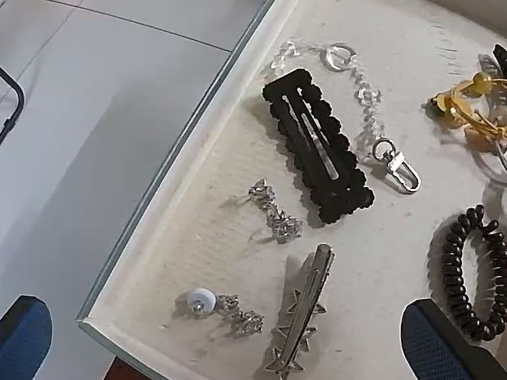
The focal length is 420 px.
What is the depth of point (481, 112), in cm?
21.3
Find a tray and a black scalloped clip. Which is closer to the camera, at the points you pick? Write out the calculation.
Tray: pixel (421, 20), depth ≈ 24.2 cm
Black scalloped clip: pixel (334, 183), depth ≈ 19.6 cm
Comparison: 19.6 < 24.2
Answer: black scalloped clip
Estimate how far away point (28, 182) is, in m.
0.86
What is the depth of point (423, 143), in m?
0.21
